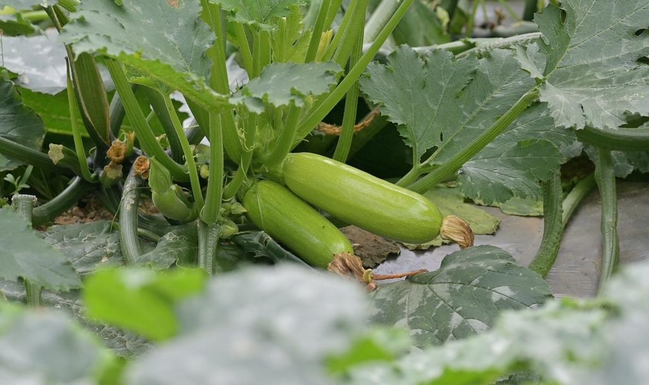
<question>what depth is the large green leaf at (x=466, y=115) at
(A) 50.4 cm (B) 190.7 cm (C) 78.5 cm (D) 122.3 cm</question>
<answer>(D) 122.3 cm</answer>
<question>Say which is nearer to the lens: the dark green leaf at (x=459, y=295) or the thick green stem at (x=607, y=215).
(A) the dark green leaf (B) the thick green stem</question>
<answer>(A) the dark green leaf</answer>
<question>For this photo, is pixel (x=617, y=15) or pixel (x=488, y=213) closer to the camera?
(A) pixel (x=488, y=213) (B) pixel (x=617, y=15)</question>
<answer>(B) pixel (x=617, y=15)</answer>
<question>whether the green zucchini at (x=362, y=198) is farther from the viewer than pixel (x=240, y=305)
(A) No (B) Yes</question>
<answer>(B) Yes</answer>
